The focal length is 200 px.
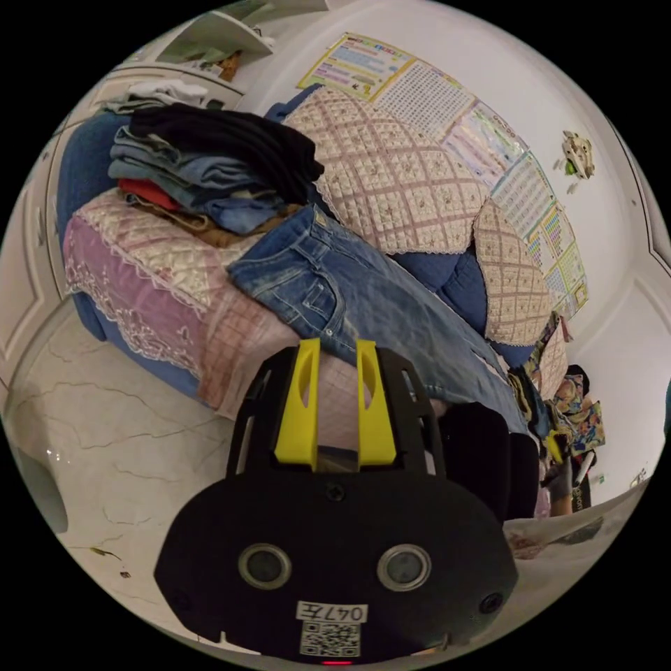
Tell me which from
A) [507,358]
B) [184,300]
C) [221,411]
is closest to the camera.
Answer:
[184,300]

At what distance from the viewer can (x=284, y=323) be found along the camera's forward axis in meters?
0.31

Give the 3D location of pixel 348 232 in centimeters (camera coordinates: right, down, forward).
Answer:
(4.5, -46.3, 77.2)

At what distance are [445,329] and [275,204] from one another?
0.69m

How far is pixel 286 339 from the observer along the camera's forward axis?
306 mm

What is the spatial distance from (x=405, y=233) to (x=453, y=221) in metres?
0.32

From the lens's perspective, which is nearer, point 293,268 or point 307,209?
point 293,268

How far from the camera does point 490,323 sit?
3.524ft

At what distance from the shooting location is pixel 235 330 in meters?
0.29

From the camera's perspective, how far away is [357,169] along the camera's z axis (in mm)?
692

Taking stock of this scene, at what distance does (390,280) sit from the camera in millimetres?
572

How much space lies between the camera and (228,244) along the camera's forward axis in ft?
1.14

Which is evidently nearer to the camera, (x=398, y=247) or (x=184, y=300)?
(x=184, y=300)

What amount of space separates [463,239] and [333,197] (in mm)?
752

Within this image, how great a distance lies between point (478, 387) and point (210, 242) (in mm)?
878

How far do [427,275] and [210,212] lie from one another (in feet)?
3.36

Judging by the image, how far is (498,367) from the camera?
0.99m

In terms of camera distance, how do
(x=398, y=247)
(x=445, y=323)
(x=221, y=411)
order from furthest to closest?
1. (x=398, y=247)
2. (x=445, y=323)
3. (x=221, y=411)

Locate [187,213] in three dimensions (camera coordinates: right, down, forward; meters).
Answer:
(-0.299, -0.252, 0.272)

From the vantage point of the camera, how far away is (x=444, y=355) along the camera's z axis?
1.733 feet

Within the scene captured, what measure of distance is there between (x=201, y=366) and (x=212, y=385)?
42 millimetres

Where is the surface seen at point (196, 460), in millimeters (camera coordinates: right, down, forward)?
(-614, 519, 632)
